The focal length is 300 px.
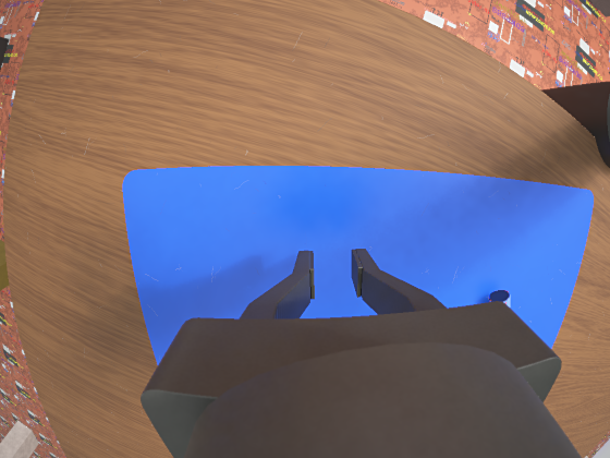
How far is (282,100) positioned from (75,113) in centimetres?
16.1

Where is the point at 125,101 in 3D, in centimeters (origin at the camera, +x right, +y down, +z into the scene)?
(-12.5, -8.7, 17.0)

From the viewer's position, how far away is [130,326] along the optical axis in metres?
0.217

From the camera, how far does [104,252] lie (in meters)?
0.200

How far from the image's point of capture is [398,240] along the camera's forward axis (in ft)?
0.643

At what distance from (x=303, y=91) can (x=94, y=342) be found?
0.931 ft

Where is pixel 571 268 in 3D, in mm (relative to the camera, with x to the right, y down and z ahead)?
(253, 39, 205)

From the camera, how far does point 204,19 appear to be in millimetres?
156

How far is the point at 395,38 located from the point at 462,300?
0.647 ft

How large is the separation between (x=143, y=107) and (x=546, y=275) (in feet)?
1.148

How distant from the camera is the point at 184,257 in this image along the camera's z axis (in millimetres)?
199

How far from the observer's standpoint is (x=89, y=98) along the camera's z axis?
0.551ft

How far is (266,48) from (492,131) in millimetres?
163

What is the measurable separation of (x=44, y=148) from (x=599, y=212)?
0.504 meters

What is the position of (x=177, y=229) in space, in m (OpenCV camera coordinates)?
(-0.088, 0.000, 0.194)

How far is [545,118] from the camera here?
170 millimetres

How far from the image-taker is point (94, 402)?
0.822 feet

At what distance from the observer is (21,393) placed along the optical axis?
1.267 metres
